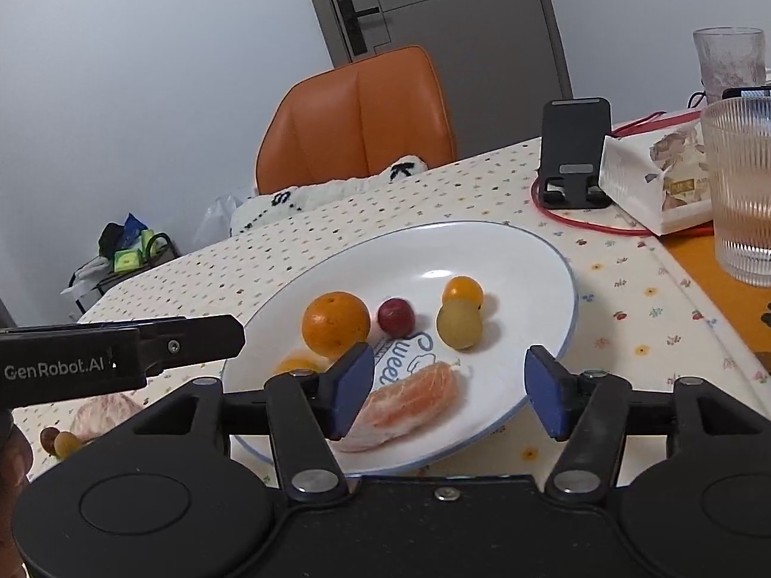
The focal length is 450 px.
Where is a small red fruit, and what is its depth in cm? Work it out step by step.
Position in the image: (396, 316)
Edges: (395, 298), (395, 338)
Size in pixels = 338 − 298 = 40 px
Physical size ≈ 2.5 cm
Depth = focal length × physical size / size in pixels = 450 × 2.5 / 40 = 28.1 cm
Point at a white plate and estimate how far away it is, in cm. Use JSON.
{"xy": [525, 279], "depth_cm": 26.0}
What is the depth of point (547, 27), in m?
1.603
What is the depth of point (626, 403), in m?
0.082
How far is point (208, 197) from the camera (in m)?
1.750
